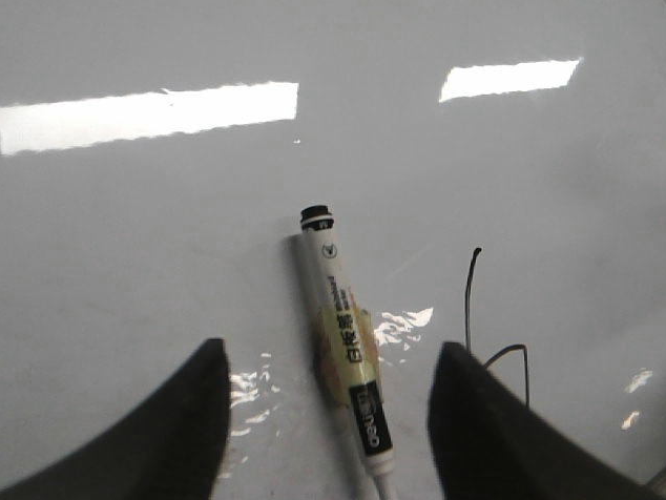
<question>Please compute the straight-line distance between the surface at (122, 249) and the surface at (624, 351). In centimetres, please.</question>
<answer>28.1cm</answer>
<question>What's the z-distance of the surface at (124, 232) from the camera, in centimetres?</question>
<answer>21.0cm</answer>
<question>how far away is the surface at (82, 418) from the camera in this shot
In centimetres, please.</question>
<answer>19.0cm</answer>
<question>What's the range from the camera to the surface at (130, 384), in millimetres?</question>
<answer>199mm</answer>
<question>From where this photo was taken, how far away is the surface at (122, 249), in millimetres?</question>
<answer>209mm</answer>
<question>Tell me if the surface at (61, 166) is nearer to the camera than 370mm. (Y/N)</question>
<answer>Y</answer>
